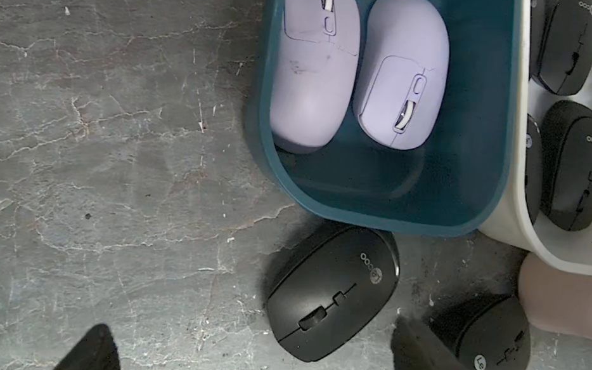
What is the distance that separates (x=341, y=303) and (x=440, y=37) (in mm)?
175

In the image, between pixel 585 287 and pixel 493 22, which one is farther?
pixel 585 287

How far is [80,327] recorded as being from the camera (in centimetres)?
24.0

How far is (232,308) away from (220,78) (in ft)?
0.441

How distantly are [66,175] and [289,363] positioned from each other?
17.5 centimetres

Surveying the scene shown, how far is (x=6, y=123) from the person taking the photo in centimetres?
21.7

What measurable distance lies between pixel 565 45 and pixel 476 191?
16.7 centimetres

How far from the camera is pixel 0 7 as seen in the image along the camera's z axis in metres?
0.212

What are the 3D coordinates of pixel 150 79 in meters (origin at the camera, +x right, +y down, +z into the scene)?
(-0.089, -0.061, 0.247)

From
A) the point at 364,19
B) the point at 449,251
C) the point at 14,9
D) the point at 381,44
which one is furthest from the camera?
the point at 449,251

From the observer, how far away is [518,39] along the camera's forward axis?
0.902 ft

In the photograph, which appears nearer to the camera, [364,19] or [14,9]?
[14,9]

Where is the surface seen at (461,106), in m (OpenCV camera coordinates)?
(0.113, -0.053, 0.302)

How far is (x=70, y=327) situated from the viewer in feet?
0.779

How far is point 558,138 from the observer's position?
354 millimetres

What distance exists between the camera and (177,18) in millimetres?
251

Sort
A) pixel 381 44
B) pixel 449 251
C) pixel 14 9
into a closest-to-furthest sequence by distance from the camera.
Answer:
pixel 14 9, pixel 381 44, pixel 449 251

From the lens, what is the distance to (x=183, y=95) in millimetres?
256

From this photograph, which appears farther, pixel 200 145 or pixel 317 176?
pixel 317 176

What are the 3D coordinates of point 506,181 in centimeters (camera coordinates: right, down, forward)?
(12.5, -0.4, 27.3)

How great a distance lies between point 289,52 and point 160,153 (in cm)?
9.6

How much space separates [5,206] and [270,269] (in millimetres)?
158

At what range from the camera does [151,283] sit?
254mm
